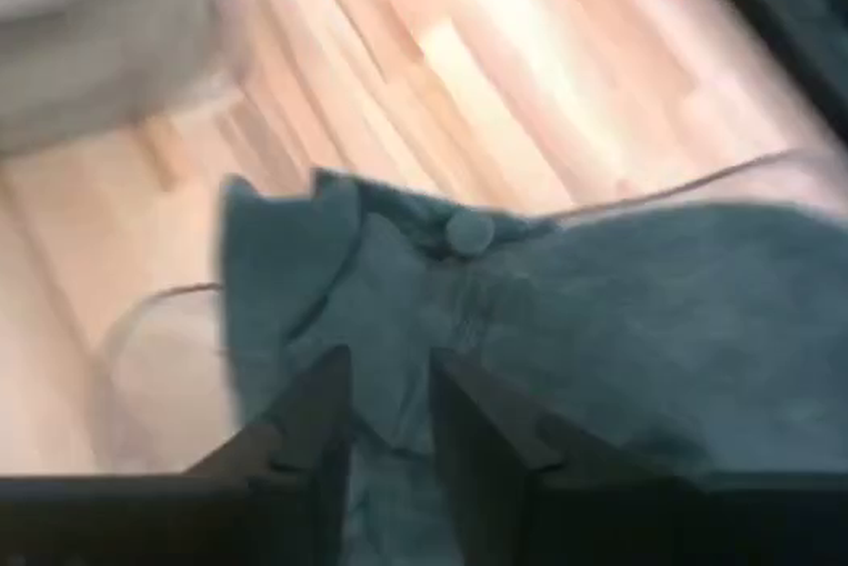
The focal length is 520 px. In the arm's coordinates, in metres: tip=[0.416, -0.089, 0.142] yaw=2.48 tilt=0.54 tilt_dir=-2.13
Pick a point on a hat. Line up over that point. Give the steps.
Hat: pixel (511, 334)
Spot straight below the gripper: (394, 367)
Error right in the picture ≈ 0.035 m
Error up in the picture ≈ 0.009 m
Picture right, in the arm's axes = (cos(yaw), sin(yaw)) = (cos(2.48), sin(2.48)) = (-0.789, 0.614)
Picture up, in the arm's axes = (-sin(yaw), cos(yaw)) = (-0.614, -0.789)
Move = error right × picture right + error up × picture up = 0.035 × (-0.789, 0.614) + 0.009 × (-0.614, -0.789) = (-0.033, 0.014) m
Goal = tip + move = (0.416, -0.089) + (-0.033, 0.014) = (0.383, -0.075) m
Length of the move = √((-0.033)² + 0.014²) = 0.036 m
Lined up before the move (within 0.02 m)? 0.036 ≥ 0.02, so no
